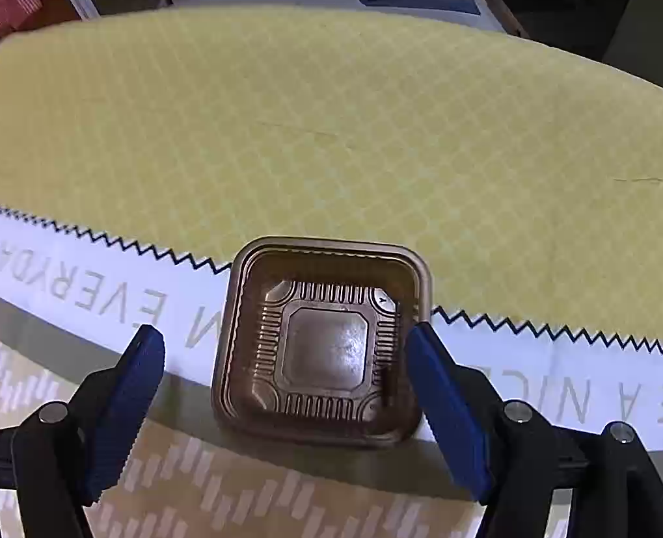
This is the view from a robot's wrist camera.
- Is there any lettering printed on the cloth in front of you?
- Yes, there is.
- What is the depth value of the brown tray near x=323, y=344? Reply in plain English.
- 5.7 inches, roughly.
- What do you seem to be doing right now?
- Picking up or placing a brown plastic tray
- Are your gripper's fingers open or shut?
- Open
